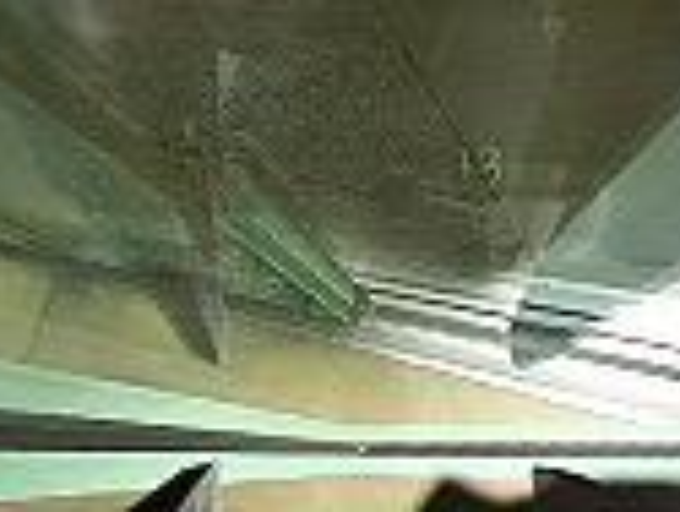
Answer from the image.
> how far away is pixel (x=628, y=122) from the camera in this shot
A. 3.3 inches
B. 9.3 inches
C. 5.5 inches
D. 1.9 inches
C. 5.5 inches
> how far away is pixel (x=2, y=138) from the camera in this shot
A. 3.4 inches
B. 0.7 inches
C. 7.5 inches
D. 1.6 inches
C. 7.5 inches
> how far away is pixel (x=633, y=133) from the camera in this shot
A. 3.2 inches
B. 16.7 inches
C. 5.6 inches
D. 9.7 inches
C. 5.6 inches
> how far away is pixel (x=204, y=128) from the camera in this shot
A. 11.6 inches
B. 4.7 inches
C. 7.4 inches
C. 7.4 inches
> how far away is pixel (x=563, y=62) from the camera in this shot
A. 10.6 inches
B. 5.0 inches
B. 5.0 inches
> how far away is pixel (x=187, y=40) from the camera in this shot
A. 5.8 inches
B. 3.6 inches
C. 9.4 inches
A. 5.8 inches
